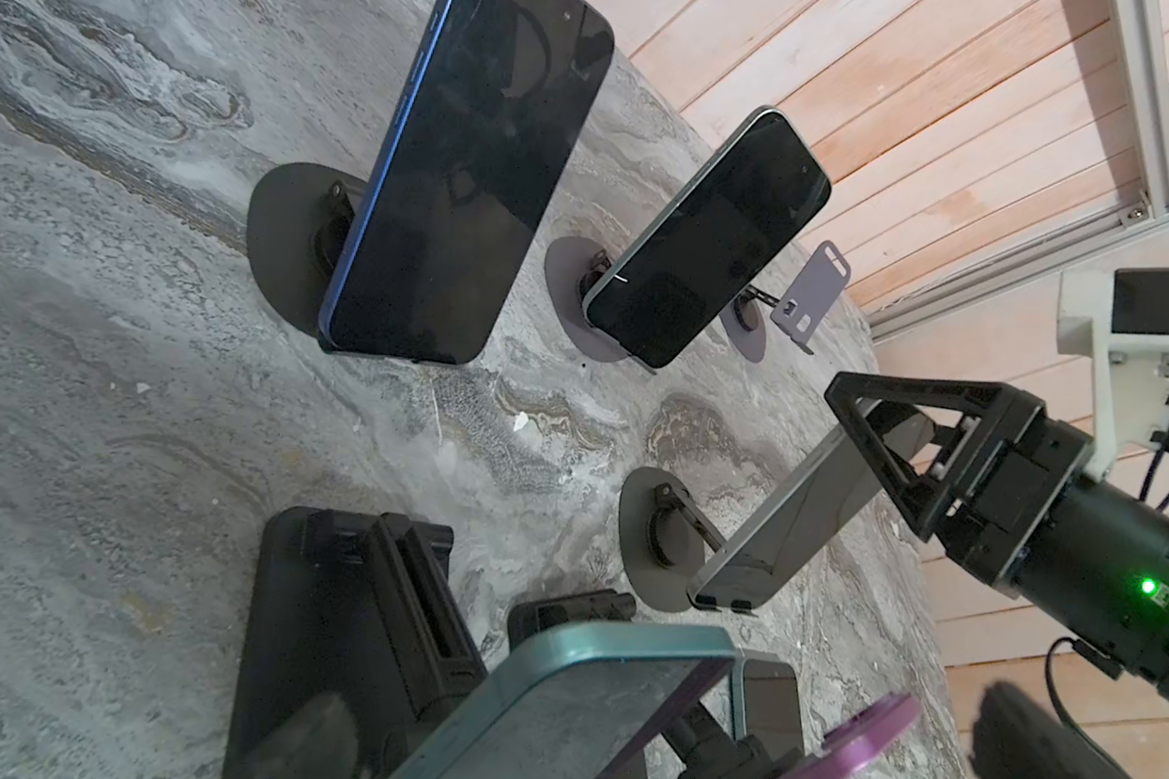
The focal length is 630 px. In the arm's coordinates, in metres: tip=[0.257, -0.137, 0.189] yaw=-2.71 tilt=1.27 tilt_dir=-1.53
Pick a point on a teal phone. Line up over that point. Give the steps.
Teal phone: at (561, 720)
Where the gripper would land: (448, 744)
Offset right in the picture ≈ 0.023 m
Offset up in the picture ≈ 0.006 m
Picture right, in the arm's axes = (cos(yaw), sin(yaw)) = (cos(-2.71), sin(-2.71)) = (-0.908, -0.418)
Picture up, in the arm's axes = (-sin(yaw), cos(yaw)) = (0.418, -0.908)
Move = offset right * picture right + offset up * picture up = 0.023 * (-0.908, -0.418) + 0.006 * (0.418, -0.908) = (-0.018, -0.015) m
Goal = tip + move = (0.257, -0.137) + (-0.018, -0.015) = (0.239, -0.152) m
Distance to move = sqrt((-0.018)^2 + (-0.015)^2) = 0.023 m
Lined up to begin with (within 0.02 m)? 0.023 >= 0.02, so no
